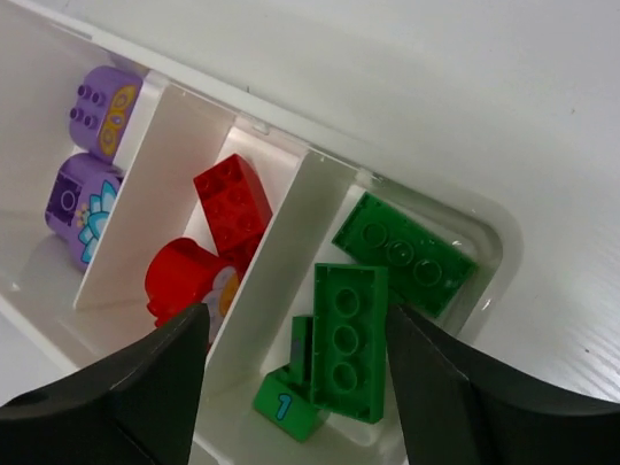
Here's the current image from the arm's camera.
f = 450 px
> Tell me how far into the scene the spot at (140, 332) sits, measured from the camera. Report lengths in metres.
0.248
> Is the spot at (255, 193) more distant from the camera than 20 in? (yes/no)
No.
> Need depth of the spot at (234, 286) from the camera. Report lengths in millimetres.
237
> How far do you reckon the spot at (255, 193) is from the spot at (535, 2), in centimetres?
16.6
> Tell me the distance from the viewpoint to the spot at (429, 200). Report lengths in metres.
0.142
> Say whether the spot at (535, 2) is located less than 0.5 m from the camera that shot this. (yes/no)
Yes.
